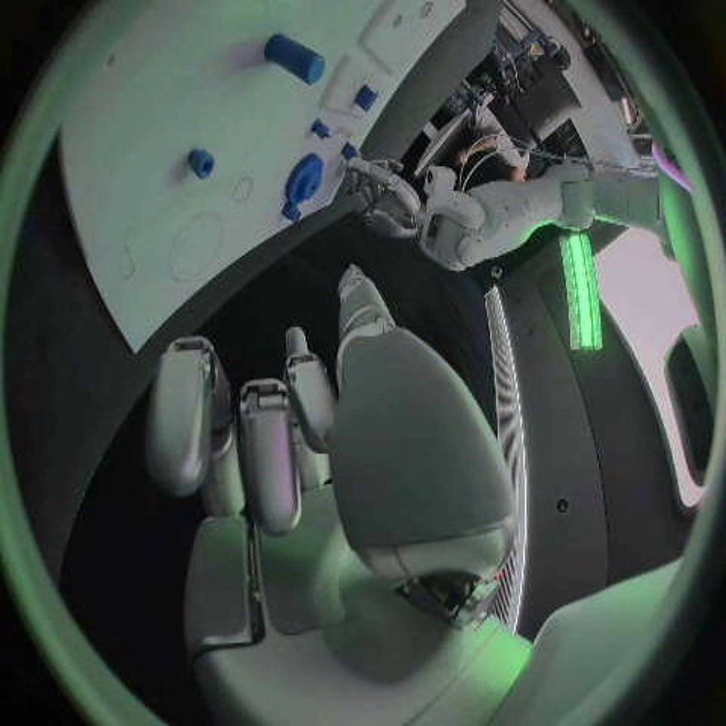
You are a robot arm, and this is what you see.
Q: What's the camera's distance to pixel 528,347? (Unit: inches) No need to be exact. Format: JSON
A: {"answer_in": 62}
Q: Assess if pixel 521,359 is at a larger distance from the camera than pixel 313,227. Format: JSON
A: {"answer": true}
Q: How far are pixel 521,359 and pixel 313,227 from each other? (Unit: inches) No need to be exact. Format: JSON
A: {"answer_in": 80}
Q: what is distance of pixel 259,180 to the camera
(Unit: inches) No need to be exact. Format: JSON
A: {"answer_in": 6}
